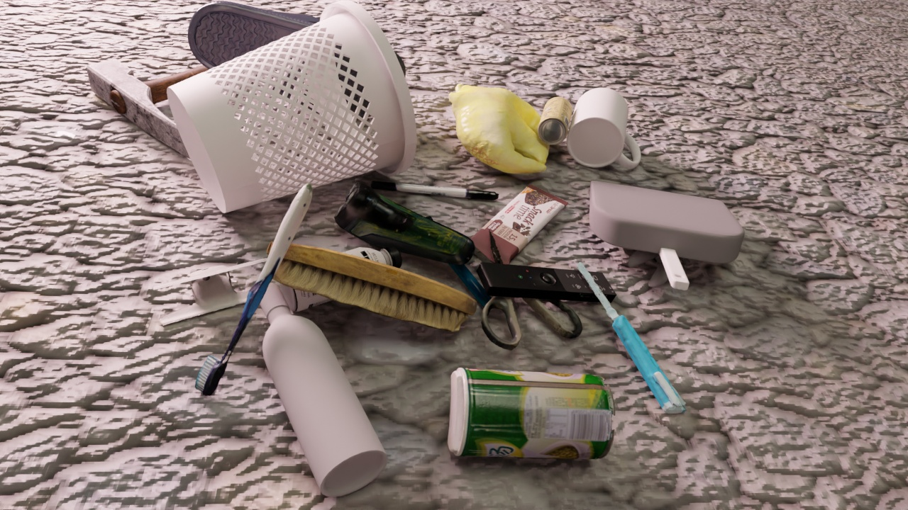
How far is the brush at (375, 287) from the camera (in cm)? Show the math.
Edges: (282, 260), (471, 314)
Actual size across the view ≈ 17.3 cm
Apparent size = sqrt((471 - 282)^2 + (314 - 260)^2) = 197 px
Focal length ≈ 650 px
Depth = focal length * actual size / apparent size = 650 * 17.3 / 197 = 57.1 cm
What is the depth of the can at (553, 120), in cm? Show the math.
Edges: (562, 97), (548, 144)
Actual size across the view ≈ 6.5 cm
Apparent size = sqrt((562 - 548)^2 + (144 - 97)^2) = 49 px
Depth = focal length * actual size / apparent size = 650 * 6.5 / 49 = 86.2 cm
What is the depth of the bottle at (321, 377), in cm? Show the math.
Edges: (270, 283), (360, 488)
Actual size across the view ≈ 17.8 cm
Apparent size = sqrt((360 - 270)^2 + (488 - 283)^2) = 224 px
Depth = focal length * actual size / apparent size = 650 * 17.8 / 224 = 51.7 cm
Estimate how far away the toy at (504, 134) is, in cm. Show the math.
Edges: (455, 87), (545, 169)
Actual size across the view ≈ 15.9 cm
Apparent size = sqrt((545 - 455)^2 + (169 - 87)^2) = 122 px
Depth = focal length * actual size / apparent size = 650 * 15.9 / 122 = 84.7 cm
